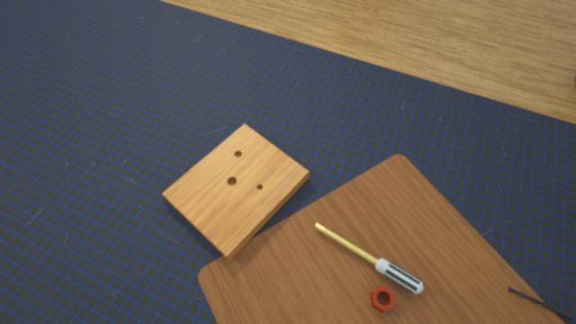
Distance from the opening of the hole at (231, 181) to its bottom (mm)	8
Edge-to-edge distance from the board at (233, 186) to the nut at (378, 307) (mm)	121
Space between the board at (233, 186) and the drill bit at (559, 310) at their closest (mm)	218
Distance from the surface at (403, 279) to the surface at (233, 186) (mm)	189
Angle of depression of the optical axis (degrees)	59
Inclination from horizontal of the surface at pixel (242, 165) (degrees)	0
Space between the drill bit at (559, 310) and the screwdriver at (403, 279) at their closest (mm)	81
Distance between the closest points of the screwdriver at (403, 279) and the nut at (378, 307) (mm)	10
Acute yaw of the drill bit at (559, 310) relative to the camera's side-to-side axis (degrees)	27
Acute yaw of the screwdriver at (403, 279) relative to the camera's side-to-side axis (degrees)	33
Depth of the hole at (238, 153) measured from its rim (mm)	6
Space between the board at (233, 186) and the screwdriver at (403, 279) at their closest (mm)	42
